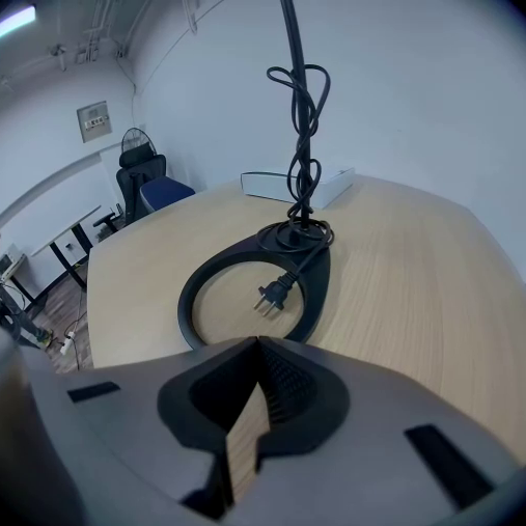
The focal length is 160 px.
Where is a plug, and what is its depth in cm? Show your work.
Location: (275, 292)
Edge pixels: (261, 287), (285, 298)
Size in the image = √((285 − 261)² + (298 − 287)²) = 26 px
Physical size ≈ 2.6 cm
Distance from the camera = focal length × physical size / size in the image = 160 × 2.6 / 26 = 16.0 cm
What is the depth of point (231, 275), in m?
0.194
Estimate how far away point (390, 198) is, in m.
0.374
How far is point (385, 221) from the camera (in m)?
0.272
